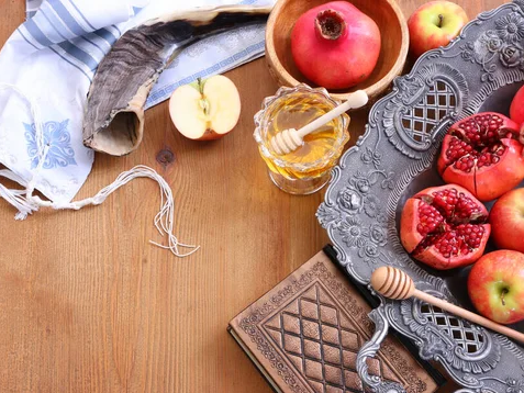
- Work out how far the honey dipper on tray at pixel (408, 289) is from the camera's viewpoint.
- 30 inches from the camera.
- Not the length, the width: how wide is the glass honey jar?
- I'd put it at 3 inches.
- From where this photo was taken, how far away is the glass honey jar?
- Roughly 34 inches.
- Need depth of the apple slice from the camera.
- It's roughly 35 inches from the lens.
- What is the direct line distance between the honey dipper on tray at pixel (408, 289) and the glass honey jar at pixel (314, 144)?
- Somewhere around 7 inches.
